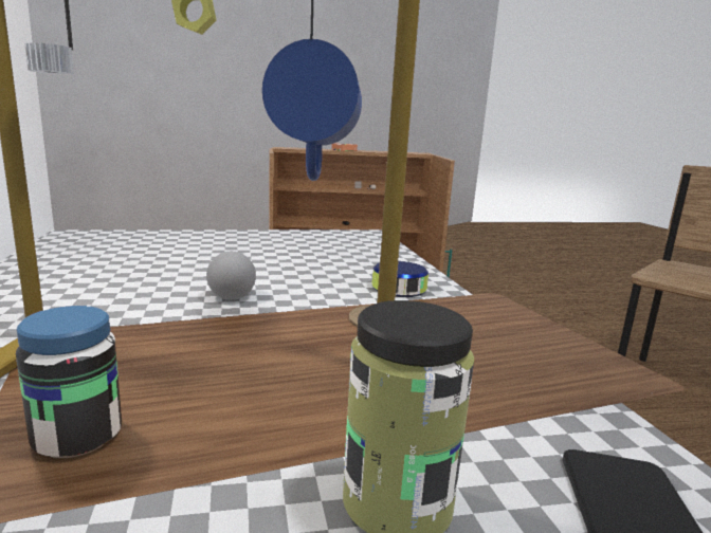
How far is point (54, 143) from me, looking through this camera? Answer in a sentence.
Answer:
Its depth is about 2323 mm.
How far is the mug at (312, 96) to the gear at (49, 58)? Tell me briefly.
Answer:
About 230 mm.
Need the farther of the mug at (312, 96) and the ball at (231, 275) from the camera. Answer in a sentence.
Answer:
My answer is the ball.
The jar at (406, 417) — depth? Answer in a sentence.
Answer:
The depth is 269 mm.
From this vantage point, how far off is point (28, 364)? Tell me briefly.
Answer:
320 mm, roughly.
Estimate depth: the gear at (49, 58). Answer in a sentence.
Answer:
That's 409 mm.
